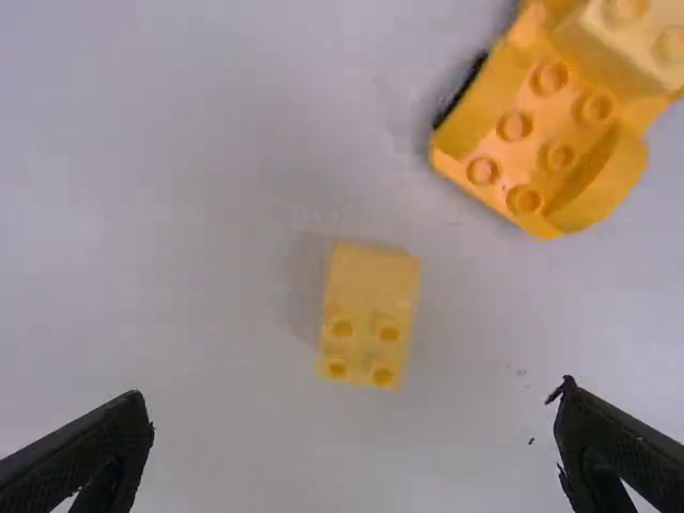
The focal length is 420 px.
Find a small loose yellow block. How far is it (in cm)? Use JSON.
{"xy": [369, 314], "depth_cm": 15.1}
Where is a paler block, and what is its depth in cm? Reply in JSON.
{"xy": [631, 36], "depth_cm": 10.9}
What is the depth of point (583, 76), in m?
0.125
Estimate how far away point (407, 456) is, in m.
0.193
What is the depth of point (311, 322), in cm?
17.8
